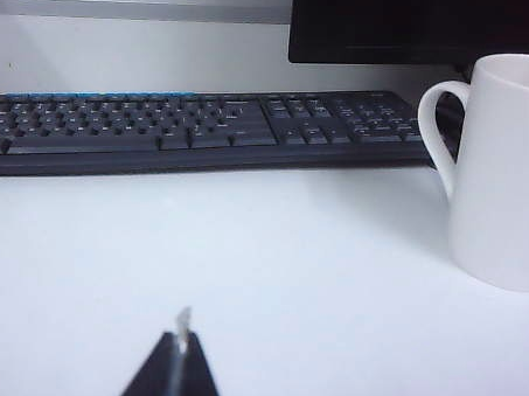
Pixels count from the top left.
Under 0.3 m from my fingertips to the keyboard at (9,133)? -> Nope
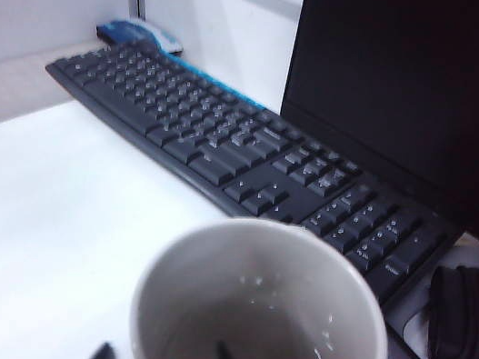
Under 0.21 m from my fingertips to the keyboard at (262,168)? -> Nope
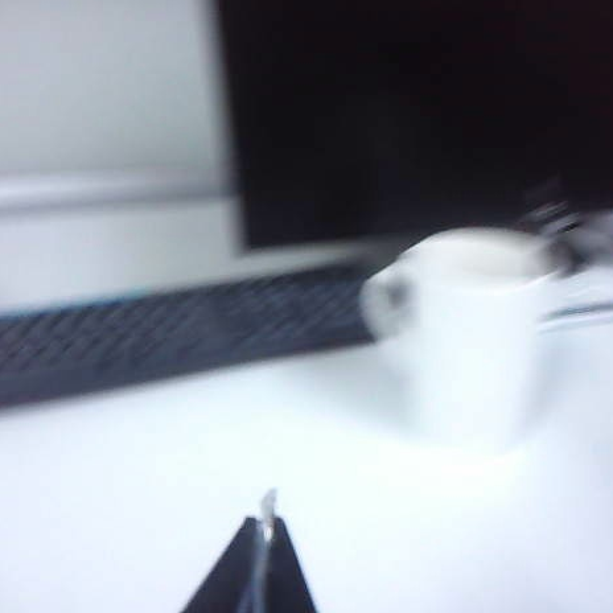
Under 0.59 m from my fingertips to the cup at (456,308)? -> Yep
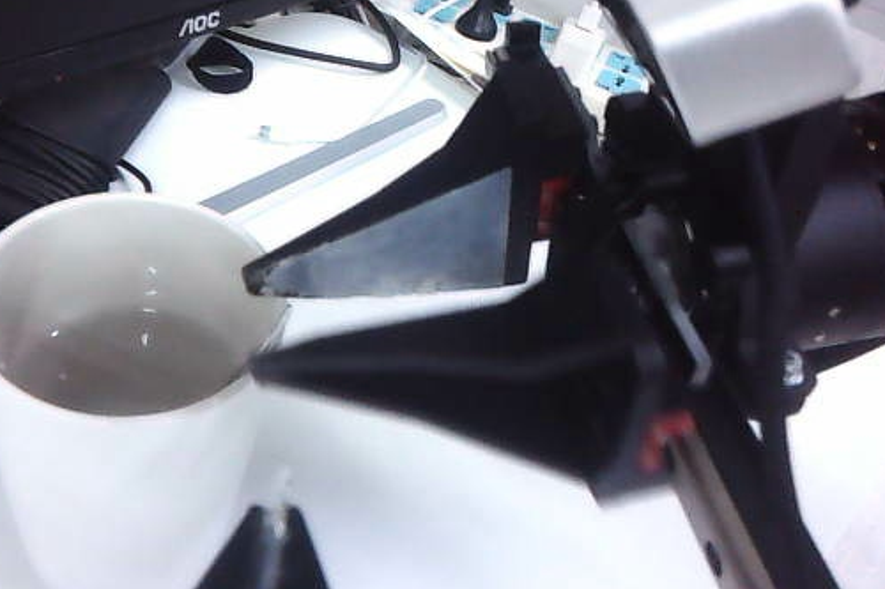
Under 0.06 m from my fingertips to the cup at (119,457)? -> Nope
